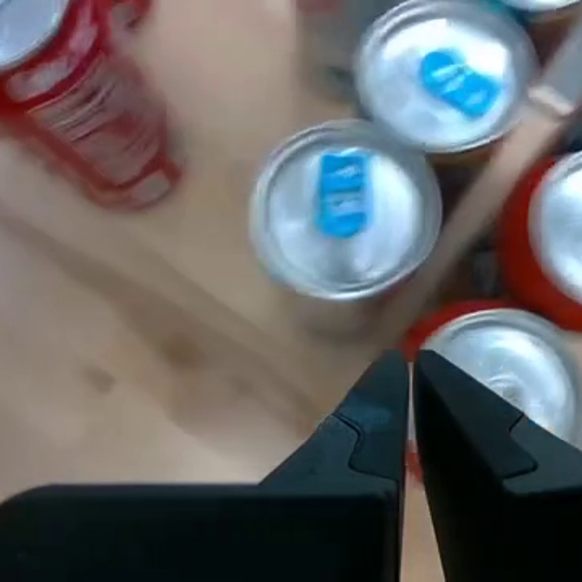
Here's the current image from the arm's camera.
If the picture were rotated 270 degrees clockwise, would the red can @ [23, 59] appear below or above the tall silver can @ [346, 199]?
below
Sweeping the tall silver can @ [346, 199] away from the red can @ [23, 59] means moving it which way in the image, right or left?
right
